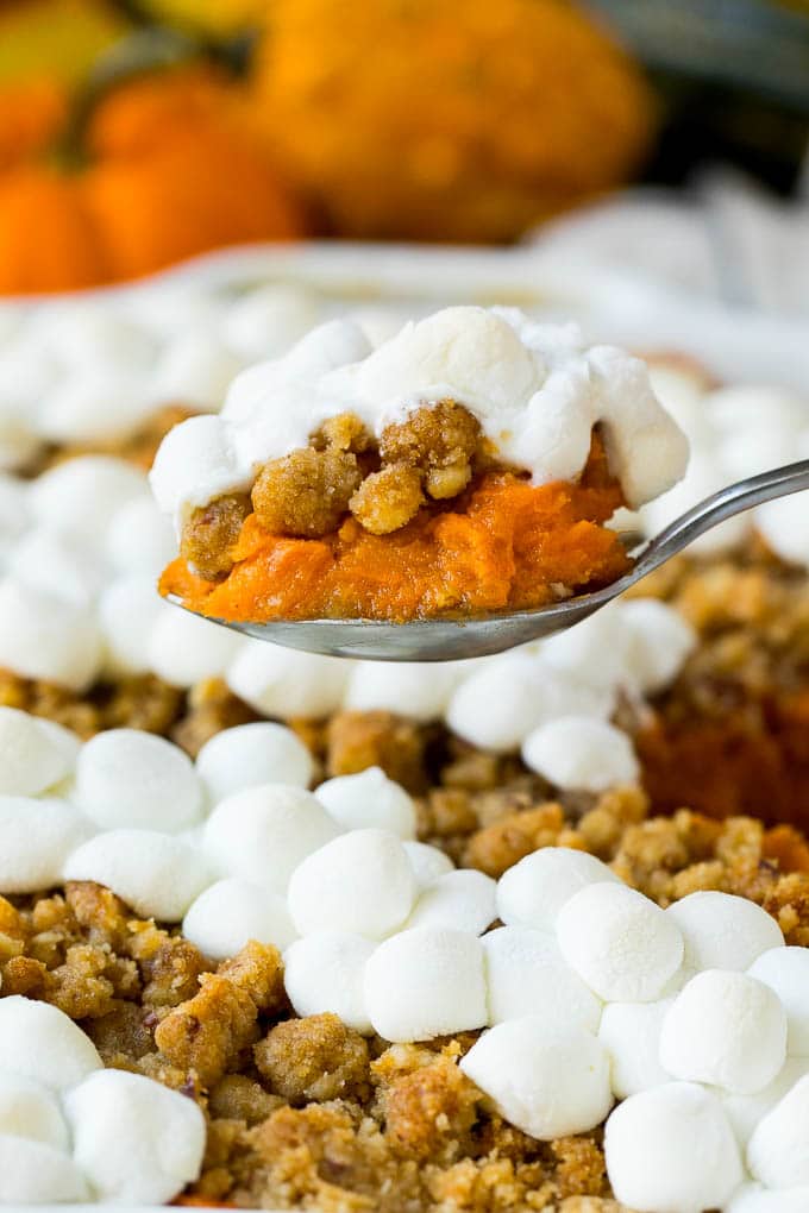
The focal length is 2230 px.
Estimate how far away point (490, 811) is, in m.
0.29
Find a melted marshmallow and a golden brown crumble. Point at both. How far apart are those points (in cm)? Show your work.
Melted marshmallow: pixel (428, 369), depth ≈ 27.0 cm
Golden brown crumble: pixel (306, 491), depth ≈ 26.4 cm
Offset in the image plane ≈ 2.1 cm
Depth offset = 27.0 - 26.4 = 0.6 cm
Distance = √(offset in the image plane² + depth offset²) = √(2.1² + 0.6²) = 2.2 cm
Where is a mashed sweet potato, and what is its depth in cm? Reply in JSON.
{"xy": [426, 558], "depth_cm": 26.8}
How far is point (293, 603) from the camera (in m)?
0.27
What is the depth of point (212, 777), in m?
0.29
